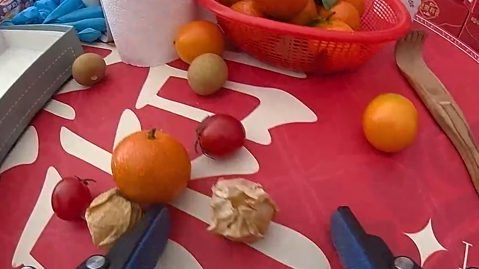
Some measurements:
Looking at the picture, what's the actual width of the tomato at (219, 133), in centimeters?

That'd be about 2.4 cm.

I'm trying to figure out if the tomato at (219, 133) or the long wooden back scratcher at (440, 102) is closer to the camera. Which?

The tomato, I think.

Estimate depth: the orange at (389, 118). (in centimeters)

Its depth is about 12.7 cm.

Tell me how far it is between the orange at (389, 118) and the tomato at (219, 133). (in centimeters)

It's about 8.9 cm.

